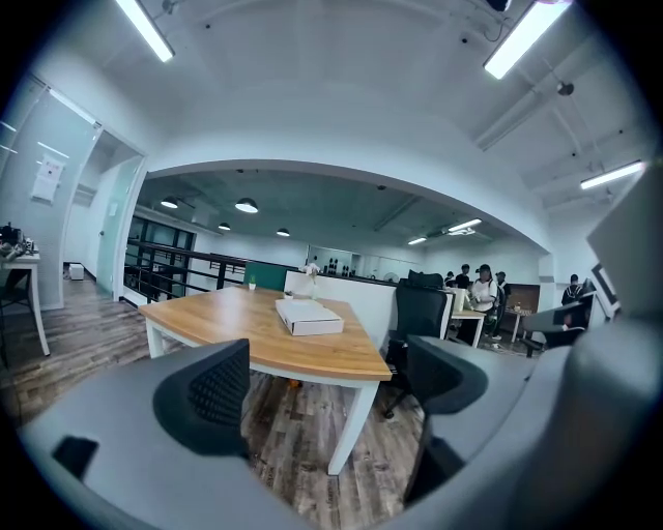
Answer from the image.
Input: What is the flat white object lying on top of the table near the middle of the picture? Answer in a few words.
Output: A flat white box
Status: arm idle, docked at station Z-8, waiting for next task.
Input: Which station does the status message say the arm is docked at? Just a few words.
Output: Station Z-8
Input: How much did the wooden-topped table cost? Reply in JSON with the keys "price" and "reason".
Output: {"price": null, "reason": "The photo can't show what the table cost."}
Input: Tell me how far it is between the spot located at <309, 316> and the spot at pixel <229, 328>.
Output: 32.0 centimetres.
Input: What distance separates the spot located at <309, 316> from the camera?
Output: 64.1 centimetres.
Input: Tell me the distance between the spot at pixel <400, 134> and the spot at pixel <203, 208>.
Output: 616.1 centimetres.
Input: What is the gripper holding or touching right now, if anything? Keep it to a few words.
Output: Nothing that can be seen
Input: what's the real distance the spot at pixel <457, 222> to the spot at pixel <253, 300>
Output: 597.2 centimetres.
